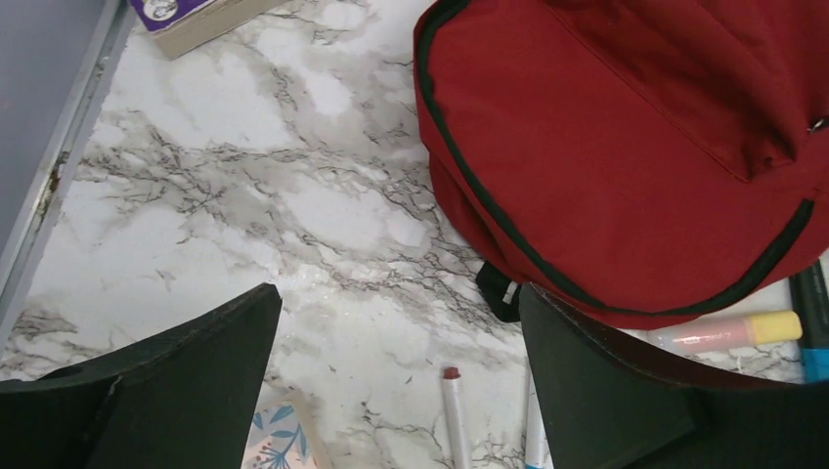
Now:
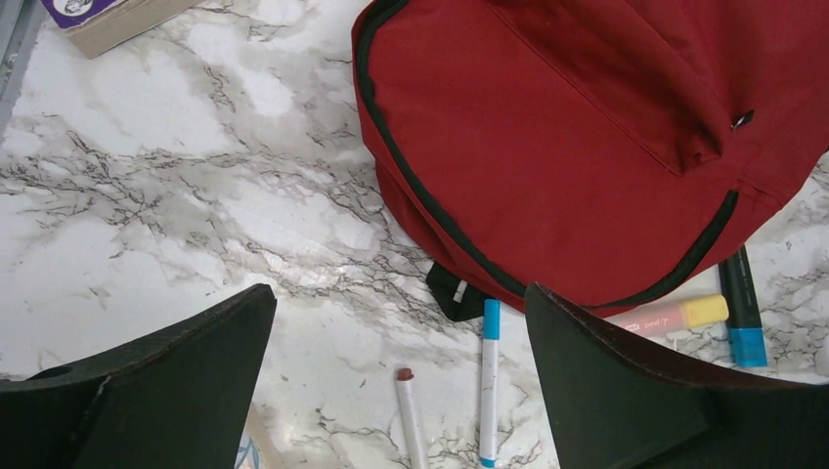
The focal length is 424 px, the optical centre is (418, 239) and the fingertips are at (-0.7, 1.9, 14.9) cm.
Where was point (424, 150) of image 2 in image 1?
[481, 146]
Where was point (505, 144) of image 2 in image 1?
[563, 143]
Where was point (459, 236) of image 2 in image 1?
[514, 233]
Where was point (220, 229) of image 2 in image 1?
[278, 220]
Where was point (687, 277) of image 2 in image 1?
[754, 289]
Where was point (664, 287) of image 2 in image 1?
[728, 298]
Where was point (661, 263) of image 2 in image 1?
[726, 272]
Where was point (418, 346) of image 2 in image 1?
[466, 346]
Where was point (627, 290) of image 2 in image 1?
[687, 299]
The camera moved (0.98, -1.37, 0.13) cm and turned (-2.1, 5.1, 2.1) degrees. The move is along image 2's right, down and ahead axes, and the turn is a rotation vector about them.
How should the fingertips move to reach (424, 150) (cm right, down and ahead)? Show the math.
Match in image 1: (481, 146)
Lens distortion: small
Without the rotation = (481, 146) rotated by (2.1, -5.1, -2.1) degrees = (439, 129)
Shift in y = 129 - 150 = -21 px
Pixels from centre = 129 - 239 = -110 px
Depth = (focal length * move down - pixels from centre * move ahead) / shift = (424 * (-1.37) - (-110) * 0.13) / (-21) = (-580.88 - (-14.3)) / (-21) = -566.58 / (-21) = 27.0 cm
Right of the camera = (x - centre x) * depth / focal length = (424 - 418) * 27.0 / 424 = 0.4 cm
Down from the camera = (y - centre y) * depth / focal length = (150 - 239) * 27.0 / 424 = -5.7 cm
Offset = (right, down, depth) - fingertips = (0.4, -5.7, 27.0) - (-0.7, 1.9, 14.9) = (1.1, -7.6, 12.1) cm
Between the fingers? no
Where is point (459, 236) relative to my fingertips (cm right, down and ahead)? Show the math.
Match in image 1: (514, 233)
Lens distortion: small
Without the rotation = (514, 233) rotated by (2.1, -5.1, -2.1) degrees = (475, 215)
Shift in y = 215 - 236 = -21 px
Pixels from centre = 215 - 239 = -24 px
Depth = (focal length * move down - pixels from centre * move ahead) / shift = (424 * (-1.37) - (-24) * 0.13) / (-21) = (-580.88 - (-3.12)) / (-21) = -577.76 / (-21) = 27.5 cm
Right of the camera = (x - centre x) * depth / focal length = (459 - 418) * 27.5 / 424 = 2.7 cm
Down from the camera = (y - centre y) * depth / focal length = (236 - 239) * 27.5 / 424 = -0.2 cm
Offset = (right, down, depth) - fingertips = (2.7, -0.2, 27.5) - (-0.7, 1.9, 14.9) = (3.4, -2.1, 12.6) cm
Between the fingers? no
